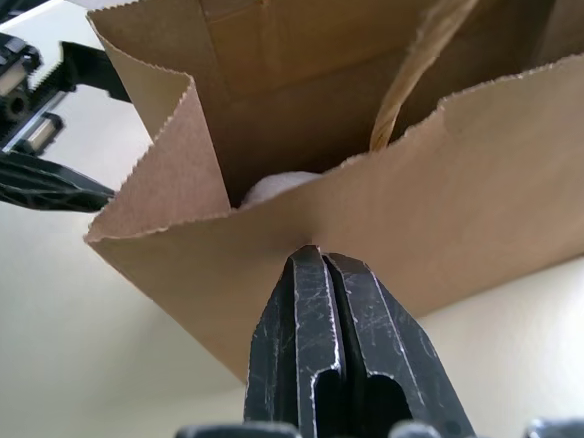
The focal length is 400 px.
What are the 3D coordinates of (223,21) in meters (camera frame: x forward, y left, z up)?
(0.159, 0.028, 0.080)

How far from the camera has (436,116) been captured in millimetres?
85

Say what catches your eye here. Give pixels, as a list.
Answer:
- pale grey roundish toy (275, 186)

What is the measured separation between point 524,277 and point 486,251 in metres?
0.07

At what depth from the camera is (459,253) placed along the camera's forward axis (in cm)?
13.8

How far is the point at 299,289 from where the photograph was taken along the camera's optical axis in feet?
0.23

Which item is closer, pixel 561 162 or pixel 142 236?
pixel 142 236

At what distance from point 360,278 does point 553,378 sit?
145mm

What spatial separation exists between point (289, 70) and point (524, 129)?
0.358 ft

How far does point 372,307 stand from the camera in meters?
0.07

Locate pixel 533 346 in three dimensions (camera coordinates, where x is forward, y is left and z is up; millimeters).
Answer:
(173, -107, -56)

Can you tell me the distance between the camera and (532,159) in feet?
0.36

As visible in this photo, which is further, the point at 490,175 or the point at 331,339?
the point at 490,175

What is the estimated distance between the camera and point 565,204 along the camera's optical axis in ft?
0.46

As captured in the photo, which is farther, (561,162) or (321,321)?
(561,162)

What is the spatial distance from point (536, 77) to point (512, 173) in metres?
0.03

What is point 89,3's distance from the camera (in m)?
0.53

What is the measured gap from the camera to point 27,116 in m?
0.17
